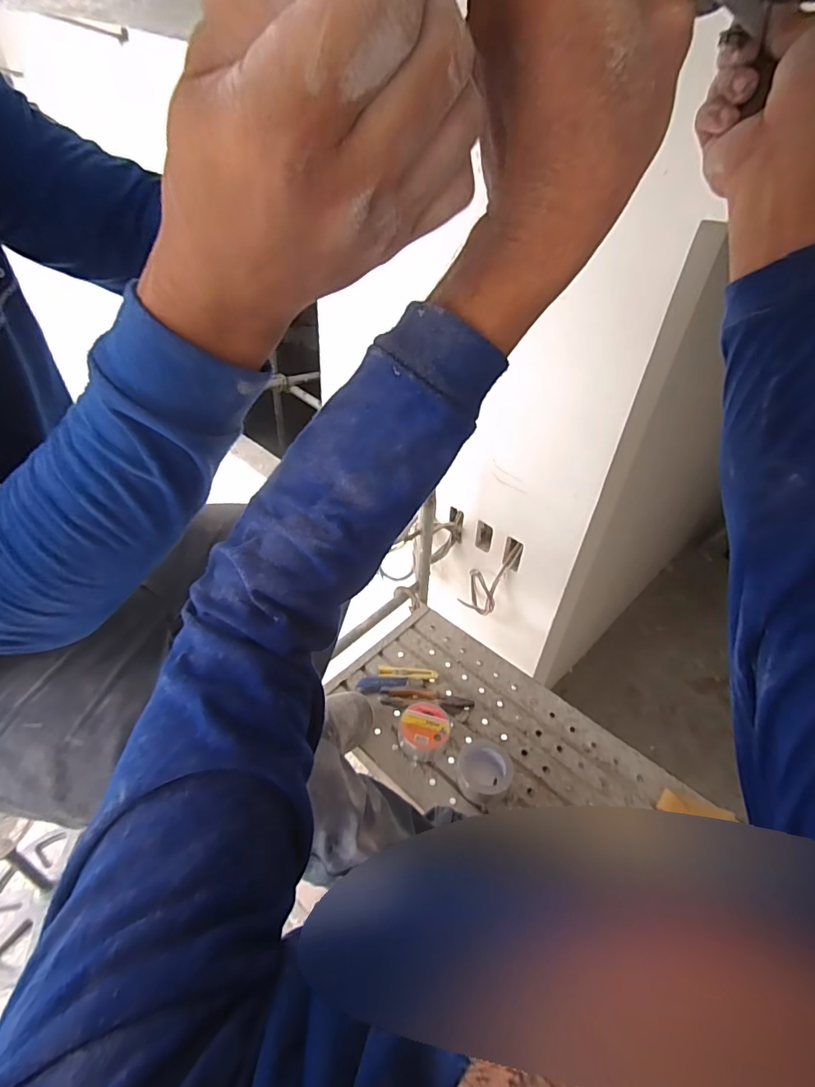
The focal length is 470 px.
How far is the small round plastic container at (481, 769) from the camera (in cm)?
93.4
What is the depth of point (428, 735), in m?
0.960
